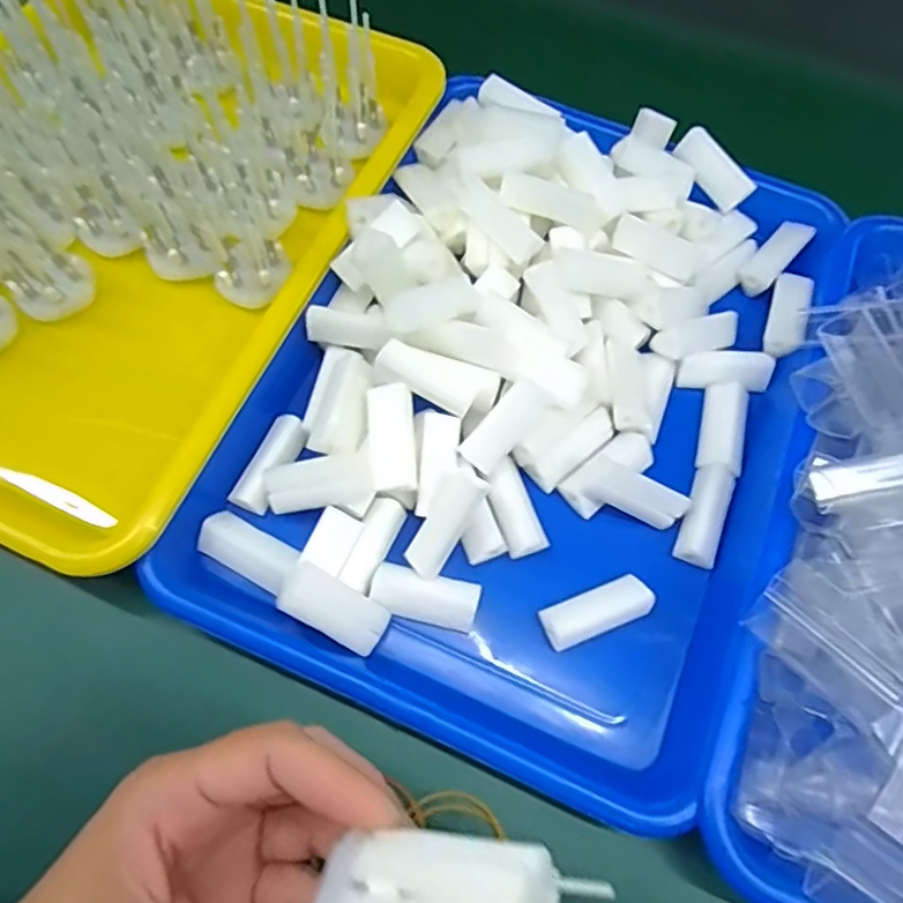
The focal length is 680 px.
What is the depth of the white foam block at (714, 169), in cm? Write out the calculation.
Edge pixels: (683, 136), (742, 202)
Real size ≈ 4.7 cm
Size in the image = √((742 - 683)² + (202 - 136)²) = 89 px
Distance from the camera = focal length × real size / size in the image = 680 × 4.7 / 89 = 35.9 cm
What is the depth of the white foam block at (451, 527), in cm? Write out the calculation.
Edge pixels: (473, 469), (413, 570)
Real size ≈ 5.1 cm
Size in the image = √((473 - 413)² + (570 - 469)²) = 117 px
Distance from the camera = focal length × real size / size in the image = 680 × 5.1 / 117 = 29.6 cm
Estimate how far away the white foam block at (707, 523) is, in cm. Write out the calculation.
Edge pixels: (718, 463), (691, 564)
Real size ≈ 4.8 cm
Size in the image = √((718 - 691)² + (564 - 463)²) = 105 px
Distance from the camera = focal length × real size / size in the image = 680 × 4.8 / 105 = 31.1 cm
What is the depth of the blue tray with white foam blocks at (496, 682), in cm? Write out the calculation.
Edge pixels: (760, 172), (476, 760)
Real size ≈ 30.6 cm
Size in the image = √((760 - 476)² + (760 - 172)²) = 653 px
Distance from the camera = focal length × real size / size in the image = 680 × 30.6 / 653 = 31.9 cm
